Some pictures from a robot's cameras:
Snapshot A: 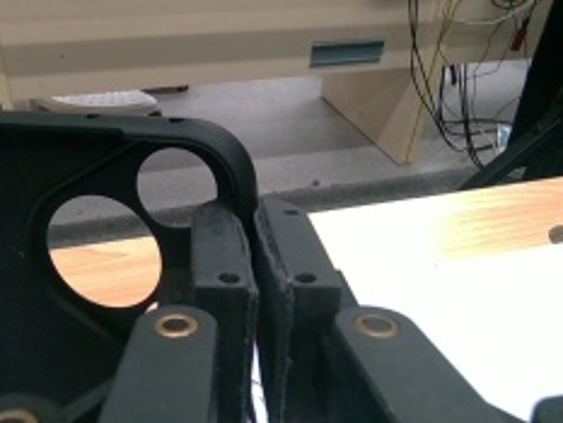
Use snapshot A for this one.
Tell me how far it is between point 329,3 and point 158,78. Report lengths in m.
0.47
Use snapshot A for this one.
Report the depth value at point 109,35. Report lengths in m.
1.19
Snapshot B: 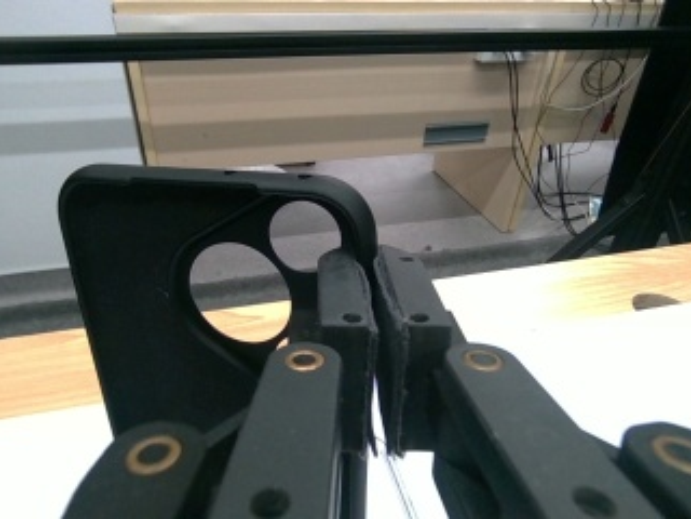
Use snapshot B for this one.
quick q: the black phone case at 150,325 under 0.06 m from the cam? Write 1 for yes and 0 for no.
0
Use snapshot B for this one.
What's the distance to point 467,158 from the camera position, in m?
1.88
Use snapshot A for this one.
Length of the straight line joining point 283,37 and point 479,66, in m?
0.67
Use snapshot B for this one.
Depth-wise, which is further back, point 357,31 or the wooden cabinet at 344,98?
wooden cabinet at 344,98
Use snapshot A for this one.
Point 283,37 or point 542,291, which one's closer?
point 542,291
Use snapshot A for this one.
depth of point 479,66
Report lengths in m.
1.71
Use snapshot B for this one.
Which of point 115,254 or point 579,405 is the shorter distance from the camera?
point 115,254
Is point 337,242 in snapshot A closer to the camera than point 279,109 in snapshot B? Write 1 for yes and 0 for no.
1
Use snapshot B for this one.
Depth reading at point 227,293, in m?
1.38
